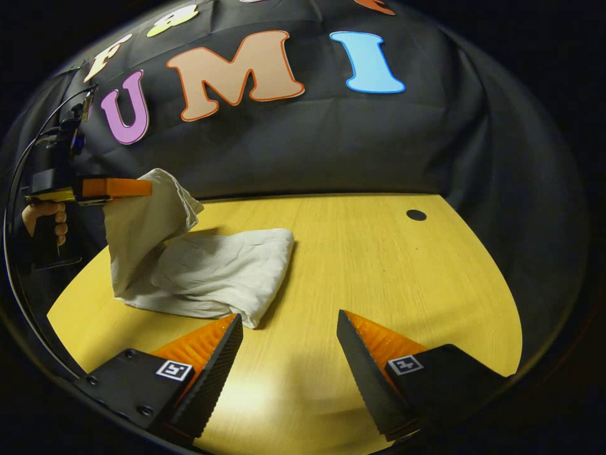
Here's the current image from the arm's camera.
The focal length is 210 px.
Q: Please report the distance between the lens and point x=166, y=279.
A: I'd say 30.0 centimeters.
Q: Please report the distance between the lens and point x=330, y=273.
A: I'd say 35.3 centimeters.
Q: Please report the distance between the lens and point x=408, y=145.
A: I'd say 46.8 centimeters.
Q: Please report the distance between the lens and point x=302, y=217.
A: I'd say 53.1 centimeters.
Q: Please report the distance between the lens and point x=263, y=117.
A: I'd say 45.7 centimeters.
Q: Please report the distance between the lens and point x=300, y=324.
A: I'd say 26.6 centimeters.
